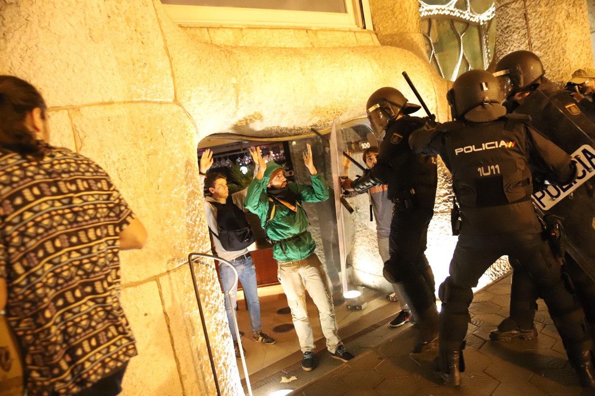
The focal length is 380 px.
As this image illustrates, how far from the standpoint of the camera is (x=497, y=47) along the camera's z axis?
5.25 meters

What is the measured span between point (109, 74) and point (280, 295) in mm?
4561

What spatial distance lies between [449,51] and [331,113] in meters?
3.61

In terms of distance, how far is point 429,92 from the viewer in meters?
4.34

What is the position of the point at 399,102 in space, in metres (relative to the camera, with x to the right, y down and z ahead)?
(0.89, -0.83, 3.29)

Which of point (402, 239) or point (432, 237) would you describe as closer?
point (402, 239)

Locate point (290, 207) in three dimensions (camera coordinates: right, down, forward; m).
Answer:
(-0.07, 0.09, 3.70)

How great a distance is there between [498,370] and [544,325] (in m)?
0.86

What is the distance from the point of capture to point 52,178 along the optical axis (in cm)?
139

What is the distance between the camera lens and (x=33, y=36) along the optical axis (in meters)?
2.23

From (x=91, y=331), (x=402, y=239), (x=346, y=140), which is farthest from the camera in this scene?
(x=346, y=140)

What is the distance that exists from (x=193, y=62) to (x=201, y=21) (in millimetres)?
806

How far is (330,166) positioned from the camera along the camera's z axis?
539 cm

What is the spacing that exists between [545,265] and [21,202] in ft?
9.04

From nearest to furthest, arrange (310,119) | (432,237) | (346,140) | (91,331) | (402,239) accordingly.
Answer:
(91,331) < (402,239) < (310,119) < (432,237) < (346,140)

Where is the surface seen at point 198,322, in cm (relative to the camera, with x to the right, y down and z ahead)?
(-69, 88, 265)

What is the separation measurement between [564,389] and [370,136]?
11.8 ft

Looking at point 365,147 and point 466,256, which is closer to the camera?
point 466,256

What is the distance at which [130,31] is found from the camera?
2.49 m

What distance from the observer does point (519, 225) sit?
7.68ft

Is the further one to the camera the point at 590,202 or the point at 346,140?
the point at 346,140

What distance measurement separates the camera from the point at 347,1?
445 cm

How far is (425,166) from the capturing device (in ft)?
10.4
